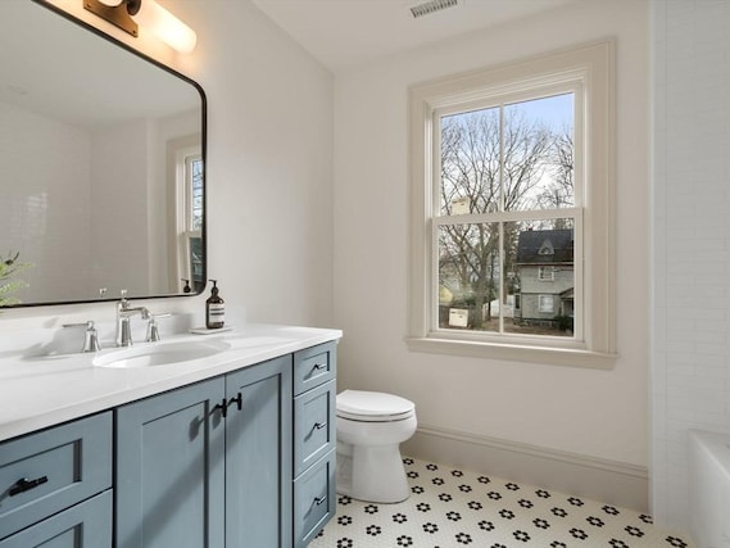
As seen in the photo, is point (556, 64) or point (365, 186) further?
point (365, 186)

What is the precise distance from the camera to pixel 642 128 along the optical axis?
6.47 feet

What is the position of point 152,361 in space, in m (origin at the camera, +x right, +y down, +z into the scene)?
(-0.77, 0.32, 1.48)

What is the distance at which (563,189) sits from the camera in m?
2.26

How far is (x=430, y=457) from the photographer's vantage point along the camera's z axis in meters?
2.49

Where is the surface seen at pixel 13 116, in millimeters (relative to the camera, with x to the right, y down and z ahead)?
(-1082, -486, 1263)

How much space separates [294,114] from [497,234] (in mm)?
1407

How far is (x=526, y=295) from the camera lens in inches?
91.6

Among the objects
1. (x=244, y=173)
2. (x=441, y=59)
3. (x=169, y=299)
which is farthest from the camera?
(x=441, y=59)

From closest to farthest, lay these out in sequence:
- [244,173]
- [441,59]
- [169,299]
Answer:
[169,299]
[244,173]
[441,59]

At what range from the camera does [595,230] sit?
6.83 feet

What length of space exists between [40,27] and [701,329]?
2757 millimetres

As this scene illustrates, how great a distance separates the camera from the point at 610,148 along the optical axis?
6.69 ft

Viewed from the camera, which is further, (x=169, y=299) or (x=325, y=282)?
(x=325, y=282)

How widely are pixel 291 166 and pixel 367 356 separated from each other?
1299 mm

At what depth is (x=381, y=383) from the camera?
265 cm

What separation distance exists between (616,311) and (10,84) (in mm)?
2600

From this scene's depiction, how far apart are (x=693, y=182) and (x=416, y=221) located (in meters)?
1.36

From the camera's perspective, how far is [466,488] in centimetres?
217

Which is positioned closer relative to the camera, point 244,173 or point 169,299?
point 169,299

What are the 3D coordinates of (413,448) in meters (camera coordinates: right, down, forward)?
(0.31, 1.09, 2.54)

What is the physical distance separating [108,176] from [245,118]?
800 mm

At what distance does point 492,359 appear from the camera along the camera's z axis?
2.33 metres
